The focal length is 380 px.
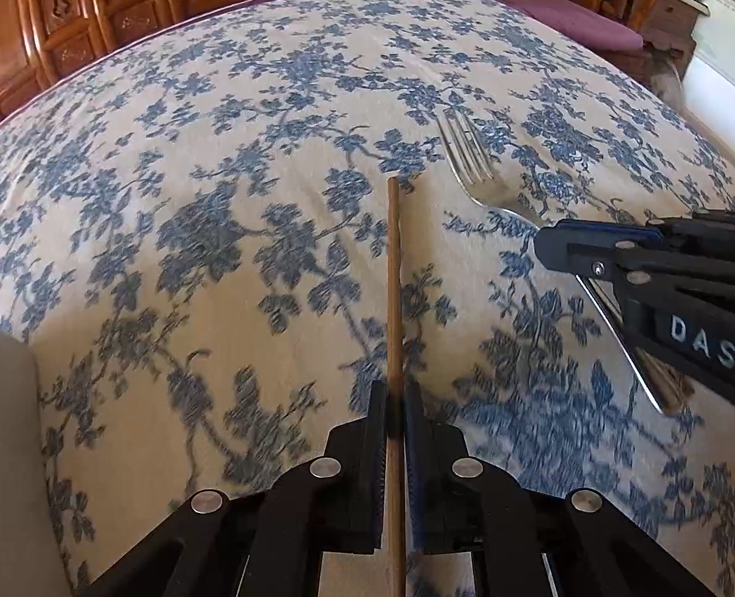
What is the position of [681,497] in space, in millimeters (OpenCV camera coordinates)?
(126, 82, 100)

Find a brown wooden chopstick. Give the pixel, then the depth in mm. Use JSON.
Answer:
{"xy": [394, 286], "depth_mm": 154}

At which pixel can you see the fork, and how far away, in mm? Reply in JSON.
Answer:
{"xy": [472, 168], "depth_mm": 196}

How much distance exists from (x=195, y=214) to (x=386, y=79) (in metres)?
0.174

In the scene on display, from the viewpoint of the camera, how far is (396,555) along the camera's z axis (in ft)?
0.335

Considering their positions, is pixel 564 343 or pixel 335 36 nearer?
pixel 564 343

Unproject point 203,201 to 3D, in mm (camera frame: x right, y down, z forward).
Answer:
(-90, -53, 192)

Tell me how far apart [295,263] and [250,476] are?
0.091m

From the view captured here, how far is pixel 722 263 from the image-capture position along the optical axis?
7.0cm

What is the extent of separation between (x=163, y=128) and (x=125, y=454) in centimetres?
23.1

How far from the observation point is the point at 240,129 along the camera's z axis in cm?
22.8

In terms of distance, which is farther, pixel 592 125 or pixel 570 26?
pixel 570 26

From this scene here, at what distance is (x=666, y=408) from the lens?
11.9 centimetres

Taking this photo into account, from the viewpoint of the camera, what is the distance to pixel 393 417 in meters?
0.121

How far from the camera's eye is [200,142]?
223mm

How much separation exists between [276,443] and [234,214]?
0.383ft

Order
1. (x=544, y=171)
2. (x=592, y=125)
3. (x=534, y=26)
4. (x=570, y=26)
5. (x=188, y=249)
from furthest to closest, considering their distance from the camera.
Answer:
1. (x=570, y=26)
2. (x=534, y=26)
3. (x=592, y=125)
4. (x=544, y=171)
5. (x=188, y=249)

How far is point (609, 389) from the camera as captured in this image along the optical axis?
0.423 ft

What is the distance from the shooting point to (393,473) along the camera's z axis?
117 mm
